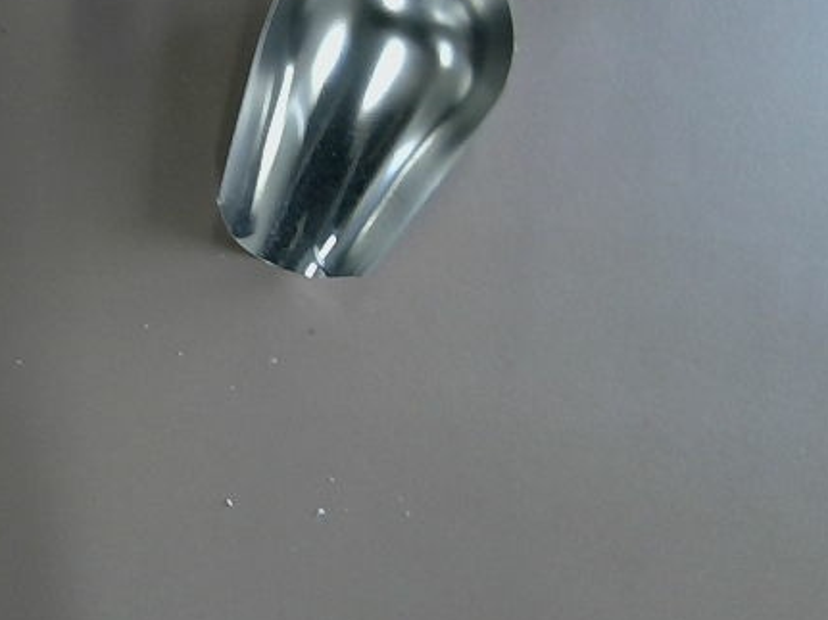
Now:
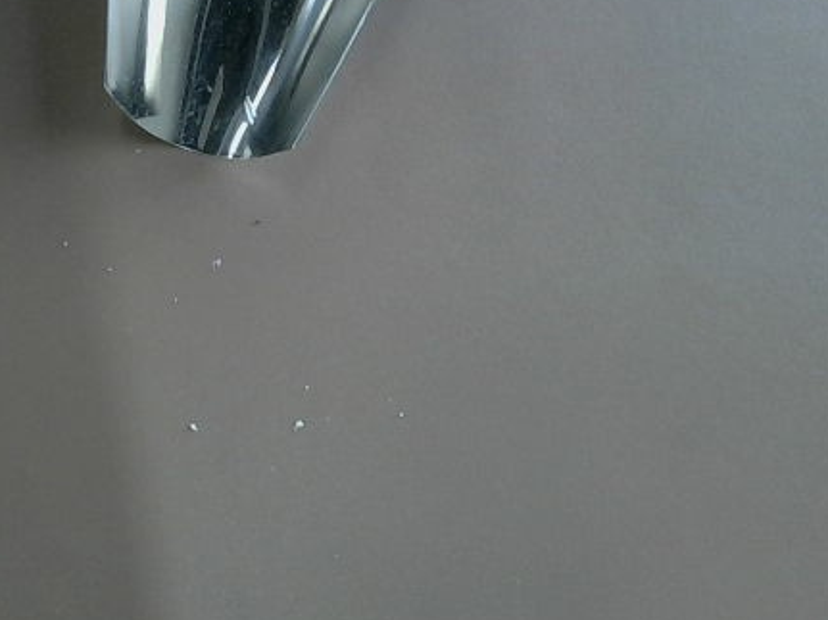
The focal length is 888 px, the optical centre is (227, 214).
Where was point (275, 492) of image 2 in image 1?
[290, 569]
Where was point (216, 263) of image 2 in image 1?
[271, 362]
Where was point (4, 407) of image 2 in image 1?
[66, 463]
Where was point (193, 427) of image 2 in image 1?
[229, 502]
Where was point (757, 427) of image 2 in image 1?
[690, 562]
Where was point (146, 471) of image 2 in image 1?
[182, 536]
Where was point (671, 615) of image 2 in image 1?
out of view
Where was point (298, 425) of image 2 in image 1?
[320, 512]
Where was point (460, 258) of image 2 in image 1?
[473, 387]
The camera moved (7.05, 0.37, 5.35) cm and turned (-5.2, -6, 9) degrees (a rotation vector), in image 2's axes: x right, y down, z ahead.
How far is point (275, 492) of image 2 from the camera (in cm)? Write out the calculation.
Same point in image 1: (290, 569)
Lens distortion: small
With the camera's turn undone = (290, 569) rotated by (5.2, 6, -9) degrees = (429, 463)
Parallax in x = 429 - 275 = 154 px
Pixels from centre = 429 - 227 = 202 px
Depth = (focal length * move right - pixels from centre * move ahead) / parallax = (888 * 7.05 - 202 * 5.35) / 154 = (6260.4 - 1080.7) / 154 = 5179.7 / 154 = 33.6 cm
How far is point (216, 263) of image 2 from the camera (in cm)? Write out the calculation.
Same point in image 1: (271, 362)
Lens distortion: small
With the camera's turn undone = (271, 362) rotated by (5.2, 6, -9) degrees = (380, 266)
Parallax in x = 380 - 216 = 164 px
Pixels from centre = 380 - 227 = 153 px
Depth = (focal length * move right - pixels from centre * move ahead) / parallax = (888 * 7.05 - 153 * 5.35) / 164 = (6260.4 - 818.55) / 164 = 5441.85 / 164 = 33.2 cm
